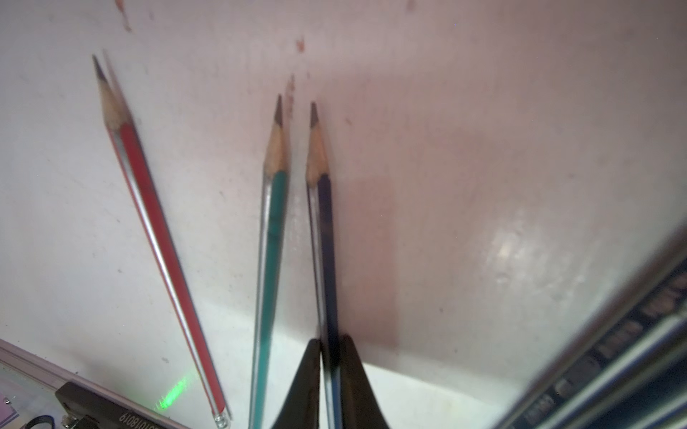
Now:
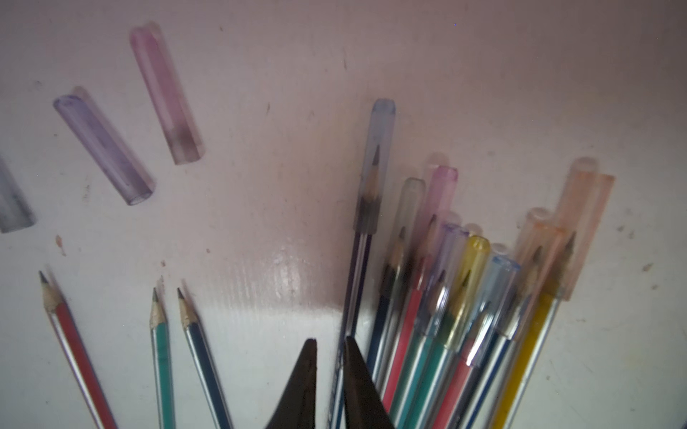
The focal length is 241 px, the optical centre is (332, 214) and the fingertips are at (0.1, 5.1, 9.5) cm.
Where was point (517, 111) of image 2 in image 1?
out of view
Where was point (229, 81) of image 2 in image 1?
out of view
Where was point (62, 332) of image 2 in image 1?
[129, 169]
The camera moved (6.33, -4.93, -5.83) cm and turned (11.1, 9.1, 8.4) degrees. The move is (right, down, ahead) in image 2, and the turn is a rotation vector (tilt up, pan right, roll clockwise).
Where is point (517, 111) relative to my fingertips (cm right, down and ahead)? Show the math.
Same point in image 1: out of view, so can't triangulate
Depth ≈ 9.0 cm
Right of the camera ≈ 7.0 cm
Down from the camera ≈ -3.6 cm
Offset = (right, down, depth) - fingertips = (7.0, -3.6, 9.0) - (0.1, 5.1, 9.5) = (6.9, -8.7, -0.5) cm
If I closed now, would that point be between the fingertips? no
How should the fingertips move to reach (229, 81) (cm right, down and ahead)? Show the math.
Same point in image 1: out of view, so can't triangulate
Depth ≈ 9.8 cm
Right of the camera ≈ -4.2 cm
Down from the camera ≈ -5.0 cm
Offset = (right, down, depth) - fingertips = (-4.2, -5.0, 9.8) - (0.1, 5.1, 9.5) = (-4.3, -10.1, 0.3) cm
If I closed now, would that point be between the fingertips? no
